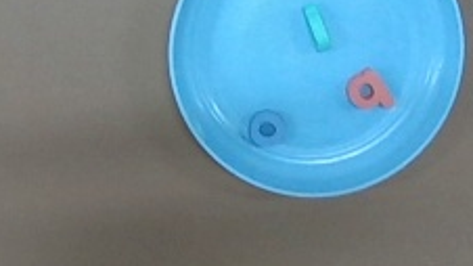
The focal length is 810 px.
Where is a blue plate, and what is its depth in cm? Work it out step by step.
Pixel: (317, 32)
Opposite edges: (170, 50), (463, 50)
Apparent size = 463 - 170 = 293 px
True size ≈ 19.6 cm
Depth = focal length · true size / apparent size = 810 · 19.6 / 293 = 54.2 cm
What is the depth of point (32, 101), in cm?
56.9
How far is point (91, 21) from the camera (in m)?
0.562
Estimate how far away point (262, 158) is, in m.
0.563
